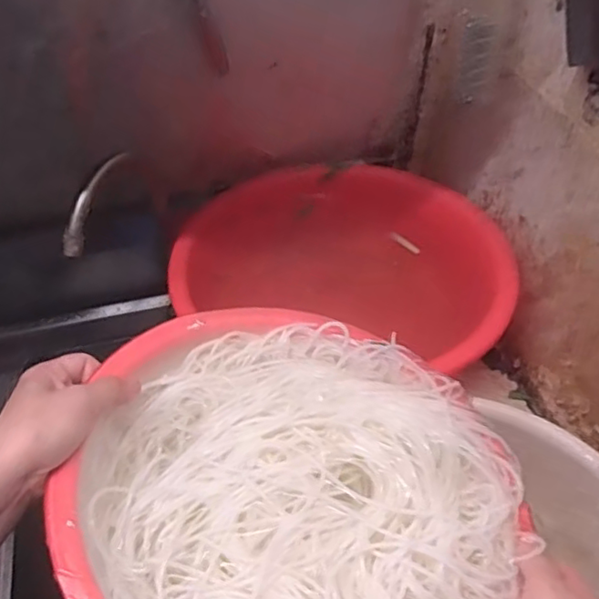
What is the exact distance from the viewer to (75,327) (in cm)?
85.2

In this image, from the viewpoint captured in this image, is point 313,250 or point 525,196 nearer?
point 525,196

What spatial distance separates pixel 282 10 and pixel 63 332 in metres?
0.501

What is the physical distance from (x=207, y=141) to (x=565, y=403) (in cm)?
51.5

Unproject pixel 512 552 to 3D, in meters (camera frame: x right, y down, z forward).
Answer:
(0.133, 0.161, 0.390)

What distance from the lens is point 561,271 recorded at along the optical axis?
655 mm

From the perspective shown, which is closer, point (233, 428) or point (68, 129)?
point (233, 428)

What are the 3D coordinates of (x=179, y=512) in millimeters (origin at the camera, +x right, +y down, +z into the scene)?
(-79, 140, 388)

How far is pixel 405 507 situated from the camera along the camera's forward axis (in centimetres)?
39.9

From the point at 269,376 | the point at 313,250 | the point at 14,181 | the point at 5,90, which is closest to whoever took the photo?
the point at 269,376

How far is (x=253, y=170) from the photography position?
0.838m

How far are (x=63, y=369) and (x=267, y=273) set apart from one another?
1.473 ft

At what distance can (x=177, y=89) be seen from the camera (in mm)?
728

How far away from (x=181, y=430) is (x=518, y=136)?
48.5 cm

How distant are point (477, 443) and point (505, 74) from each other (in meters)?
0.419

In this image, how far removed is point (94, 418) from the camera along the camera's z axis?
0.381 m

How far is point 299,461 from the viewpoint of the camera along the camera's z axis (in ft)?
1.373

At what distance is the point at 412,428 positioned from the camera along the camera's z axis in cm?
44.0

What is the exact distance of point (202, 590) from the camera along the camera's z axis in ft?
1.156

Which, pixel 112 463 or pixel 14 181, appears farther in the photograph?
pixel 14 181

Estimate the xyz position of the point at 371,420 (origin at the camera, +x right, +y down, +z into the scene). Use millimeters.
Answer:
(50, 87, 440)

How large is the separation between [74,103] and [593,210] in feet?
1.817

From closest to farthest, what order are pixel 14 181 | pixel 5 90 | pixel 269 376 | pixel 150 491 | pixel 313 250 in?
pixel 150 491 < pixel 269 376 < pixel 5 90 < pixel 14 181 < pixel 313 250
